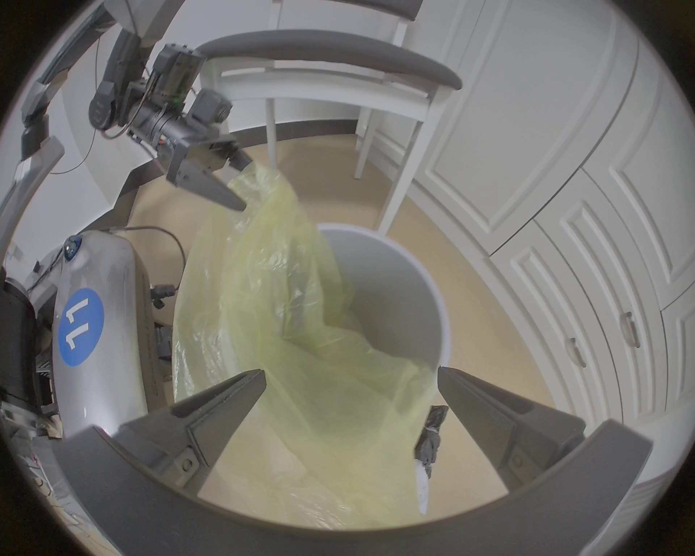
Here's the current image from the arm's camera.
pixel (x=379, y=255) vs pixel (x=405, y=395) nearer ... Pixel (x=405, y=395)
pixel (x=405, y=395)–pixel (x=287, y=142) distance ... 109.2 cm
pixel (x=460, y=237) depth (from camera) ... 57.6 cm
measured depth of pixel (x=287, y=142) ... 80.5 cm
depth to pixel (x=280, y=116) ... 69.5 cm
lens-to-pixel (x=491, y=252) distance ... 48.6 cm
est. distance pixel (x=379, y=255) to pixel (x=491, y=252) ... 47.2 cm
